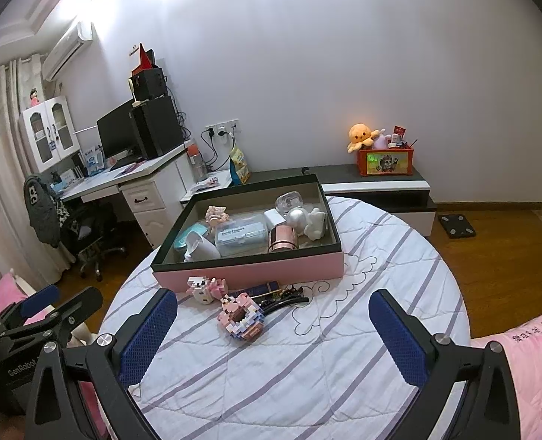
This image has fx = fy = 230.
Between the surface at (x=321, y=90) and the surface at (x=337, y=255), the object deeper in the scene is the surface at (x=321, y=90).
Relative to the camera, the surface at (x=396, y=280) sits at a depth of 268 mm.
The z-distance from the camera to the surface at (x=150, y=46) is 1135 mm.
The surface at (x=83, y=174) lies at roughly 1839 mm from the camera.
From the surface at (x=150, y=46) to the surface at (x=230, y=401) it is 1920 mm.
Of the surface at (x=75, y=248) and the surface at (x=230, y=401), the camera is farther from the surface at (x=75, y=248).
